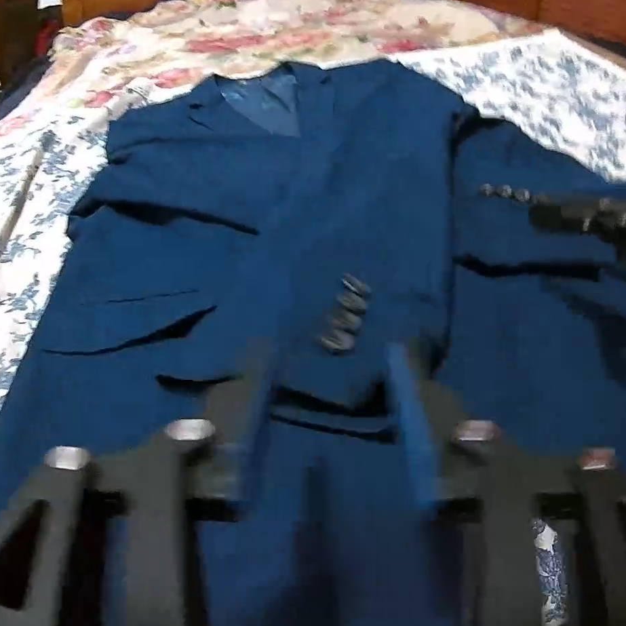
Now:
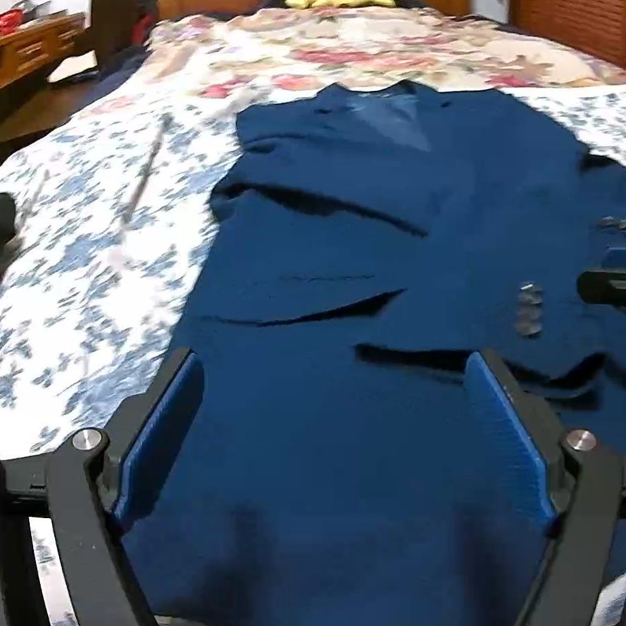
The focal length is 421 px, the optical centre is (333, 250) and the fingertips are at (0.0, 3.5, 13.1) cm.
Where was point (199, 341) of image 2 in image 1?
[37, 376]
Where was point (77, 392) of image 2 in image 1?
out of view
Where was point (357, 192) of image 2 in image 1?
[201, 196]
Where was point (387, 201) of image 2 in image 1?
[229, 201]
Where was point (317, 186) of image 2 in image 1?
[162, 194]
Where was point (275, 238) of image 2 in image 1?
[115, 257]
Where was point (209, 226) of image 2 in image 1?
[68, 249]
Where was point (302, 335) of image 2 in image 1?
[120, 363]
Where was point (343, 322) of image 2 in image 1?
[158, 346]
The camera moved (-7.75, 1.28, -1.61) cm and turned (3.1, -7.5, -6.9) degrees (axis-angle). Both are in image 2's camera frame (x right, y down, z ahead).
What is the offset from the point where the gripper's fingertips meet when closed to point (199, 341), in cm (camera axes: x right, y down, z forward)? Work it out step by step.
In image 1: (37, 376)
Lens distortion: too large to triangulate
Depth ≈ 22.4 cm
Right of the camera ≈ -7.6 cm
Down from the camera ≈ 5.1 cm
From the fingertips = (right, down, depth) - fingertips = (-7.6, 5.1, 22.4) - (0.0, 3.5, 13.1) = (-7.6, 1.6, 9.3) cm
Would closing now pinch that exact spot? no
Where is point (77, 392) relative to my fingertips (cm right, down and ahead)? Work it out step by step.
In image 1: out of view, so can't triangulate
Depth ≈ 19.3 cm
Right of the camera ≈ -14.3 cm
Down from the camera ≈ 7.9 cm
From the fingertips = (right, down, depth) - fingertips = (-14.3, 7.9, 19.3) - (0.0, 3.5, 13.1) = (-14.3, 4.4, 6.2) cm
Would closing now pinch that exact spot? no
